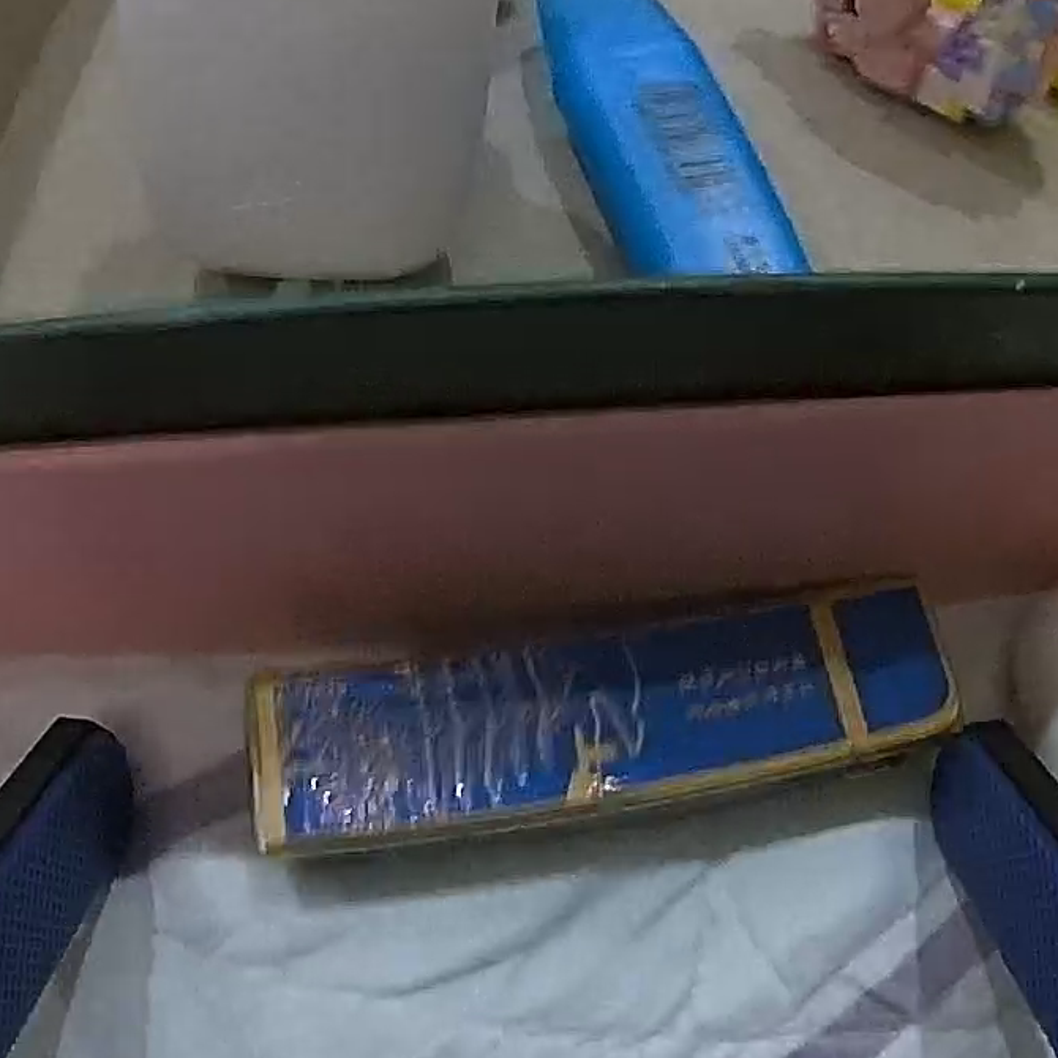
In this image, is the shiny blue rectangular tin narrower than 3.5 centimetres? yes
Estimate how far the shiny blue rectangular tin at (604,714) lies from the pink box at (547,513) in the physical scene. Measure in cm. Tell me briefly. About 2.5 centimetres apart.
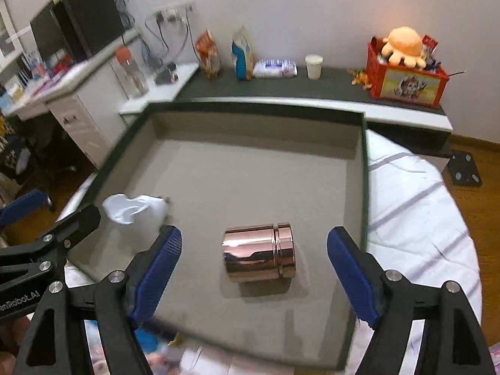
In this image, is the rose-gold metal canister narrower than 3.1 centimetres? no
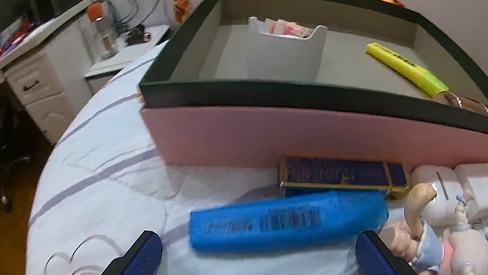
In this image, is the blue case narrower than 1 centimetre? no
